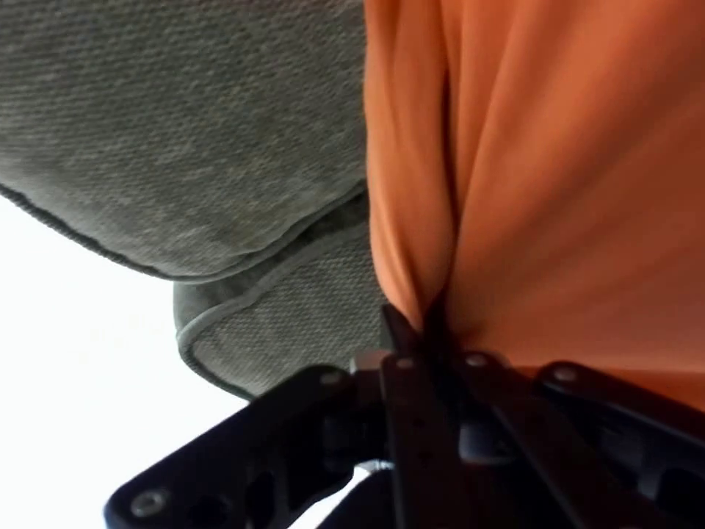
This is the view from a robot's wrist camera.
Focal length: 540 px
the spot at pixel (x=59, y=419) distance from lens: 629mm
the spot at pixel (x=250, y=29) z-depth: 190mm
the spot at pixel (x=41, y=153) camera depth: 212mm
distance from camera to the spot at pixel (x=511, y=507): 87mm
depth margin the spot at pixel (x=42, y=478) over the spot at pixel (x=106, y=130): 458mm
